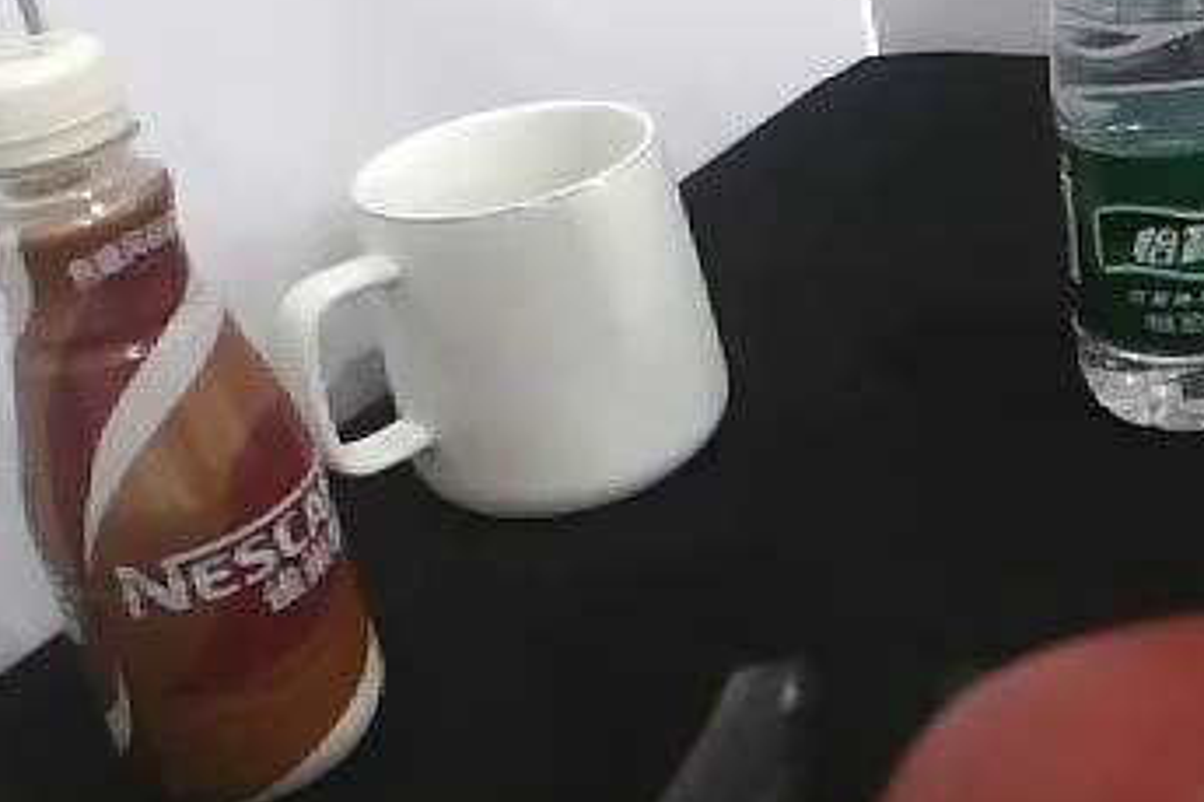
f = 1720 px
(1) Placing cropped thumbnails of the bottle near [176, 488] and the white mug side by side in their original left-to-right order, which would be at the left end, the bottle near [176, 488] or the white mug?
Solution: the bottle
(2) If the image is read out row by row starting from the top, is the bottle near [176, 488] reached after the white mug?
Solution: yes
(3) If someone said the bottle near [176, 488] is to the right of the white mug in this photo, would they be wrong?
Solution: yes
